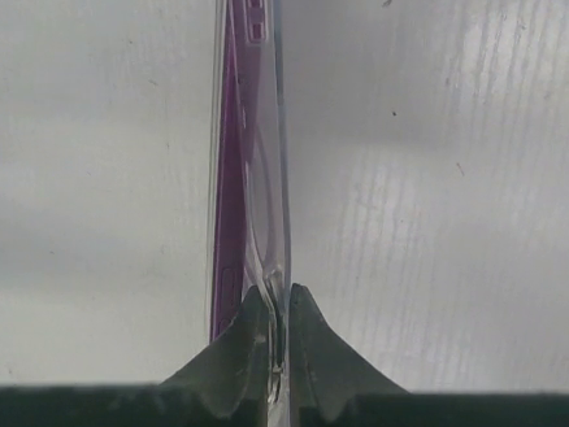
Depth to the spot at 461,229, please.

Approximately 21.2 centimetres

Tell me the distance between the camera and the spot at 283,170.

Approximately 21.9 centimetres

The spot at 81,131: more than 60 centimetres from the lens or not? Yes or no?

No

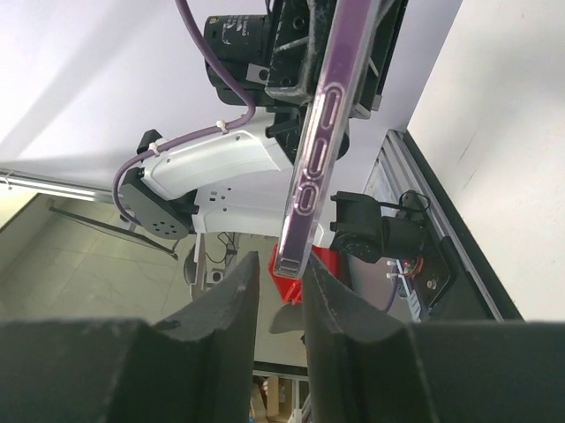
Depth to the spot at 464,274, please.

Approximately 41.0 centimetres

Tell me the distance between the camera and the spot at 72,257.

Approximately 299.0 centimetres

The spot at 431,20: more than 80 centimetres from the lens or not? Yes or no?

No

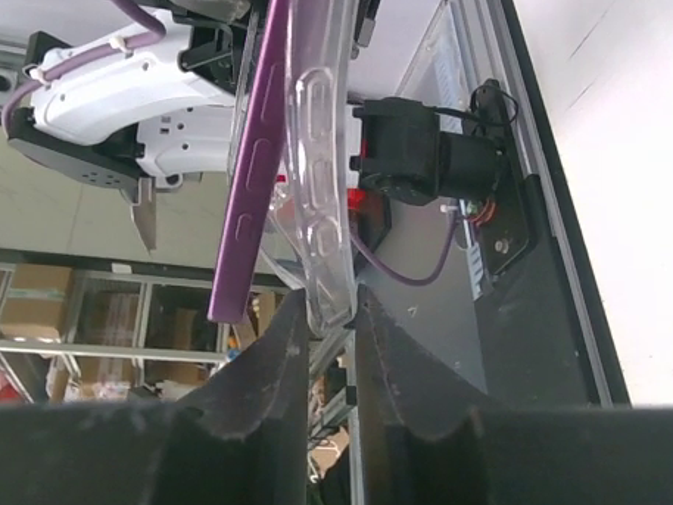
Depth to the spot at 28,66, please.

Approximately 41.8 centimetres

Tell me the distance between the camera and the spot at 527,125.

Approximately 52.2 centimetres

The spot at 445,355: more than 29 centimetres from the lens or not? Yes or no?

Yes

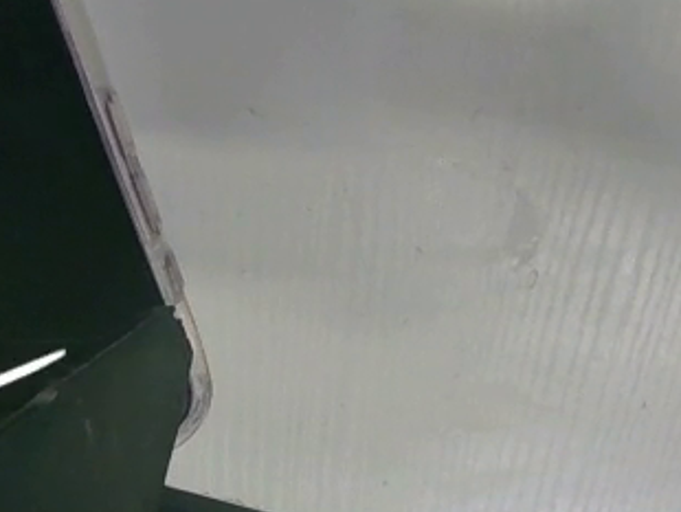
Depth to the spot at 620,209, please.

Approximately 21.6 centimetres

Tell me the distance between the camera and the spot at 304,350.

Approximately 26.0 centimetres

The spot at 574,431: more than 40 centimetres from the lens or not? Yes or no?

No

